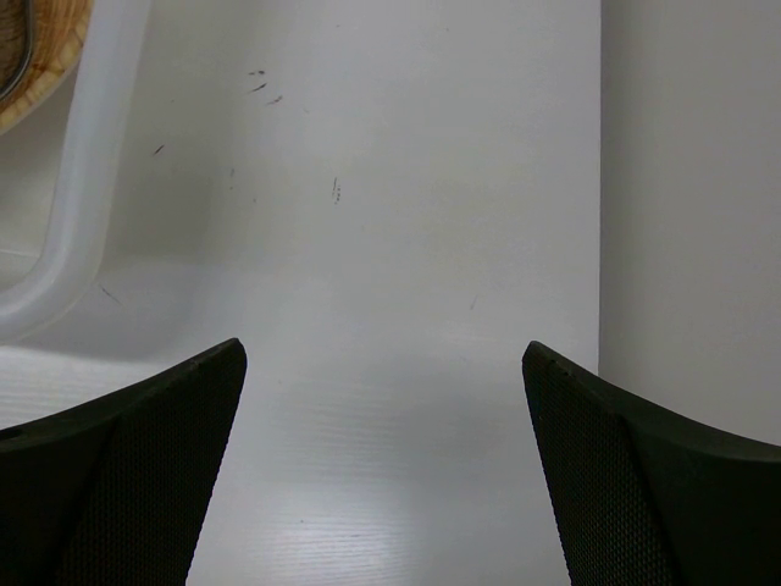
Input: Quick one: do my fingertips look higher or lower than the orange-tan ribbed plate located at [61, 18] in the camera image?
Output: Lower
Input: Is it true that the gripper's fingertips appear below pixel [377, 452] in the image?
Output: No
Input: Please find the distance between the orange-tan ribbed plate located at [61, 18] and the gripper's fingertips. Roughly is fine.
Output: Roughly 29 cm
